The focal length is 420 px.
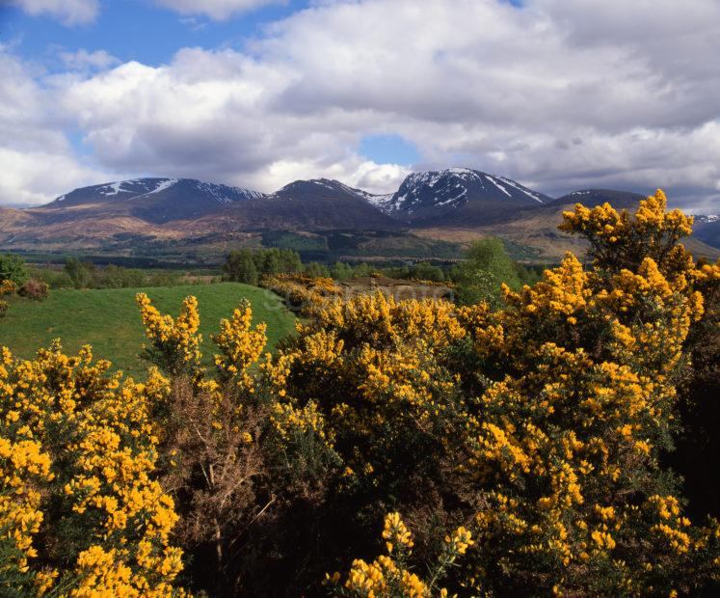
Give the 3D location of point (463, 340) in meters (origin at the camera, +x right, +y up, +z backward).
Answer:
(2.99, -1.22, -12.14)

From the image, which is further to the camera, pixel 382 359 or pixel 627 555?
pixel 382 359

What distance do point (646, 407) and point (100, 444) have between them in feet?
31.7

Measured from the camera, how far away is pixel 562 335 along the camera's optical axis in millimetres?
9914

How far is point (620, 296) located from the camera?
1004cm

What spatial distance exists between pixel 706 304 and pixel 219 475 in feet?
42.7

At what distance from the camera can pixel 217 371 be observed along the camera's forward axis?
10.9 m

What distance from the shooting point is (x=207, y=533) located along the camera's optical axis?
8438 millimetres

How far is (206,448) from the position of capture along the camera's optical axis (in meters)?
8.92

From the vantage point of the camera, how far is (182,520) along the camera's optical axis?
8.38 m

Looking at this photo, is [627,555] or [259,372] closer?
[627,555]

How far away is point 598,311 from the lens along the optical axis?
388 inches

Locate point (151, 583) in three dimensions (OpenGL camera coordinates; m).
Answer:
(-3.16, -4.31, -6.35)

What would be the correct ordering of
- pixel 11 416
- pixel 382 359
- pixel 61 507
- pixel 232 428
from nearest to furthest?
pixel 61 507
pixel 11 416
pixel 232 428
pixel 382 359

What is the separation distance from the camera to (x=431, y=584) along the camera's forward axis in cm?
432

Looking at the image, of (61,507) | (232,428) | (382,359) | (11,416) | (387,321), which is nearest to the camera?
(61,507)

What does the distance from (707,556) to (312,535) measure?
7.04m

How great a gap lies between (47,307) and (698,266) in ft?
145

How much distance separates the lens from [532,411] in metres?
7.53

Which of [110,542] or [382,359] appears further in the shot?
[382,359]

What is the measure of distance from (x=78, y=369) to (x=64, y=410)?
264cm

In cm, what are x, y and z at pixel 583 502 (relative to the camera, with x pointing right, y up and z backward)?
(338, -307, -633)

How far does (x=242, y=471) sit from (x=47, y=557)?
3.51 m
